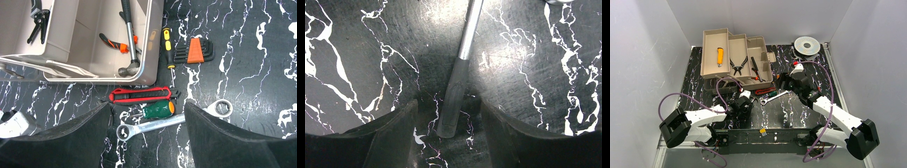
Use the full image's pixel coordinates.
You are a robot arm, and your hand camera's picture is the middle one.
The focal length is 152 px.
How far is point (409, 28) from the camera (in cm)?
13.1
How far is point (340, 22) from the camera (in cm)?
12.6
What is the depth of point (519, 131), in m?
0.07
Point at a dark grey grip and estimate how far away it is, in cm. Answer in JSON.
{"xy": [453, 98], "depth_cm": 13.7}
